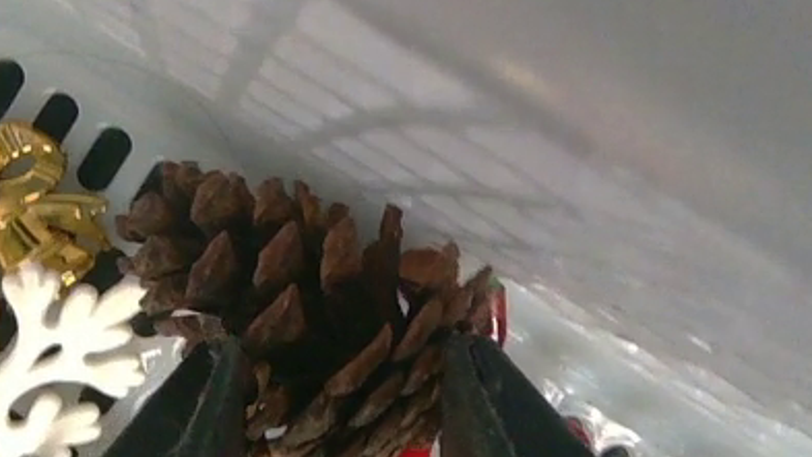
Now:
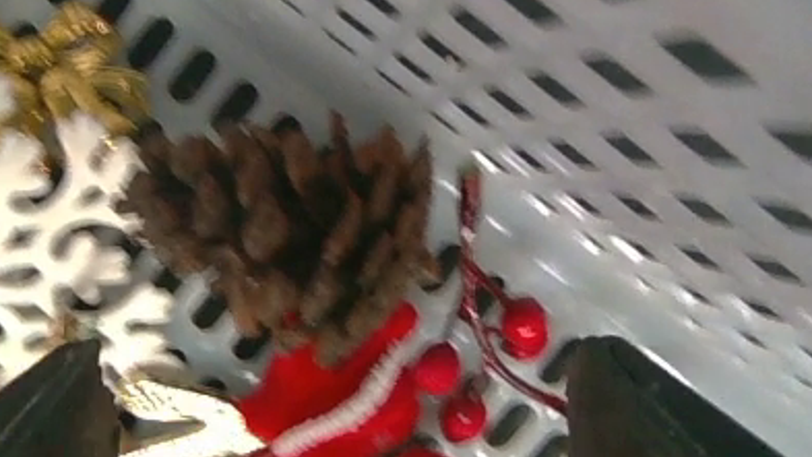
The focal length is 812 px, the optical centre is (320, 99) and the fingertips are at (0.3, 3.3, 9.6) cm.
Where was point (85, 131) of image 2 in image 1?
[35, 287]
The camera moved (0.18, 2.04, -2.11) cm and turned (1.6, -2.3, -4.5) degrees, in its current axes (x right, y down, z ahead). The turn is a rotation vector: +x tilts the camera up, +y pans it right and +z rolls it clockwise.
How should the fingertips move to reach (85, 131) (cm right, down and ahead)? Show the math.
Match in image 1: (35, 287)
Lens distortion: small
Corrected for the turn = (35, 287) rotated by (-1.6, 2.3, 4.5) degrees = (55, 287)
Parallax in y = 287 - 131 = 156 px
Pixels from centre = 287 - 99 = 188 px
Depth = (focal length · move down - pixels from centre · move ahead) / parallax = (812 · 2.04 - 188 · (-2.11)) / 156 = (1656.48 - (-396.68)) / 156 = 2053.16 / 156 = 13.2 cm
Right of the camera = (x - centre x) · depth / focal length = (85 - 320) · 13.2 / 812 = -3.8 cm
Down from the camera = (y - centre y) · depth / focal length = (131 - 99) · 13.2 / 812 = 0.5 cm
Offset = (right, down, depth) - fingertips = (-3.8, 0.5, 13.2) - (0.3, 3.3, 9.6) = (-4.1, -2.8, 3.6) cm
Would closing now pinch that exact spot? no
